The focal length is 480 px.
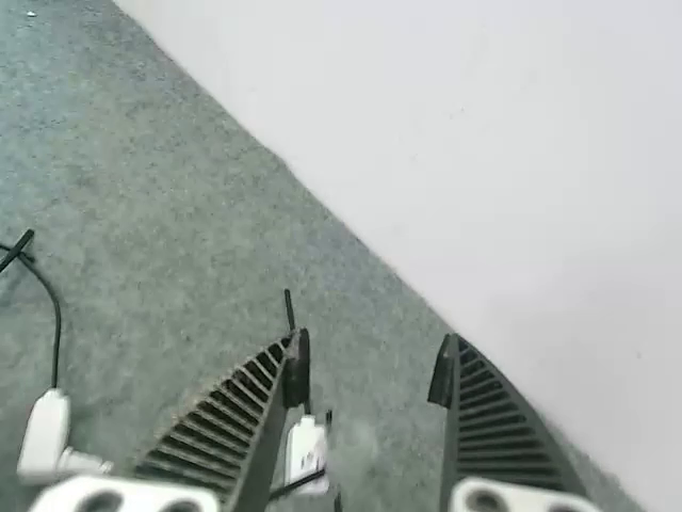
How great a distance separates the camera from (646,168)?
0.343 metres

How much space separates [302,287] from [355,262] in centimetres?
7.3

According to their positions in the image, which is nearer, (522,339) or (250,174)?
(522,339)

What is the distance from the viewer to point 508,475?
0.268 ft

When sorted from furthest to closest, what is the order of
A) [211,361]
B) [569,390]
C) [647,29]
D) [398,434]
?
[569,390] > [398,434] > [211,361] > [647,29]

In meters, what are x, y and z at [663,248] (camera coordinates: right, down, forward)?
(0.234, -0.006, 0.363)

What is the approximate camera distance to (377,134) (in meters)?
0.469

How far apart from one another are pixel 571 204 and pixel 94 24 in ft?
1.815

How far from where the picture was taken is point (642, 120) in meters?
0.330

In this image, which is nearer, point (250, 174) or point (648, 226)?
point (648, 226)

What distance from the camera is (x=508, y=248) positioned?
1.455 feet

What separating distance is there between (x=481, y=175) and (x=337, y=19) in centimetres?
19.0

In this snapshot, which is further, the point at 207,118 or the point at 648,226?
the point at 207,118

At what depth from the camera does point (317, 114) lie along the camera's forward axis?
50.1cm

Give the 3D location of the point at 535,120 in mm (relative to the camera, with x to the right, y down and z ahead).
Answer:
(142, -105, 373)

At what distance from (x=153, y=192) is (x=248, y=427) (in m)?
0.424

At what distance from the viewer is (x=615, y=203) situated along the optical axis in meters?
0.368

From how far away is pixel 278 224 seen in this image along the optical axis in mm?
507

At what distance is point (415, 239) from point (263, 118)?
0.728ft

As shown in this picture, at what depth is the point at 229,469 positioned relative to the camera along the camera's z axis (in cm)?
8.1

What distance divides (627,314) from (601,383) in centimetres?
8.7

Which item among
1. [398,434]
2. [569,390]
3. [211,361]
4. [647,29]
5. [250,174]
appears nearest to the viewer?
[647,29]

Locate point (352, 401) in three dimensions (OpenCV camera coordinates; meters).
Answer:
(0.000, 0.131, 0.432)
